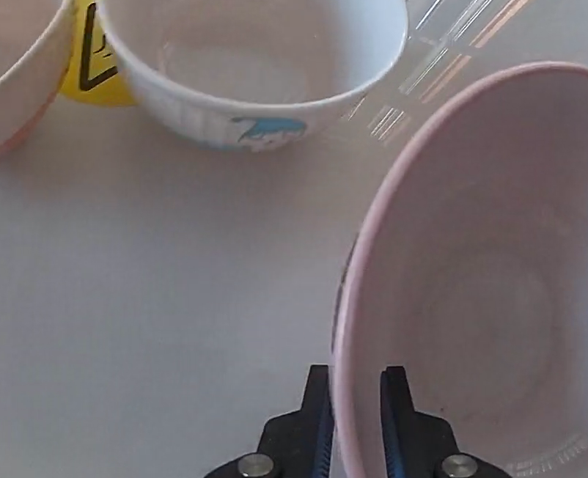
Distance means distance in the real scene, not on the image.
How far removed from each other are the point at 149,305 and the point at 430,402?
0.358 feet

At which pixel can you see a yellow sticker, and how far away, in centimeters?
[94,52], 18.4 centimeters

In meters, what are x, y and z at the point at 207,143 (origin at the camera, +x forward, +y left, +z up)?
(0.154, 0.031, 0.033)

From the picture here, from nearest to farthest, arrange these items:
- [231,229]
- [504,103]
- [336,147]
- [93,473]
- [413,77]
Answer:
[504,103]
[93,473]
[231,229]
[336,147]
[413,77]

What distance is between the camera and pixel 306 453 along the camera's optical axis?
0.256 feet

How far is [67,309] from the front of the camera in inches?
5.99

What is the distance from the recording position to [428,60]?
0.234 m

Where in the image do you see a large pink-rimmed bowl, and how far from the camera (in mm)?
(539, 308), 156 mm

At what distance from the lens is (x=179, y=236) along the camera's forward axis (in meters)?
0.171

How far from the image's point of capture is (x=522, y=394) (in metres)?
0.155

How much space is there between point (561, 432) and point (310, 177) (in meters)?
0.152

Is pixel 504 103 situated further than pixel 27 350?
No

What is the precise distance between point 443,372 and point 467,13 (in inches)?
9.35

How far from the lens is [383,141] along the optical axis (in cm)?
20.8

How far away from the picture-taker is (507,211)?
14.3 cm

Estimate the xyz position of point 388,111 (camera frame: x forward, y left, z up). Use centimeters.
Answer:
(21.5, -4.6, 6.4)

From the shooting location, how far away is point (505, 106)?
0.113 m

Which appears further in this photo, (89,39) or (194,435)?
(89,39)

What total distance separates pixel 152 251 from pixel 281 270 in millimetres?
51
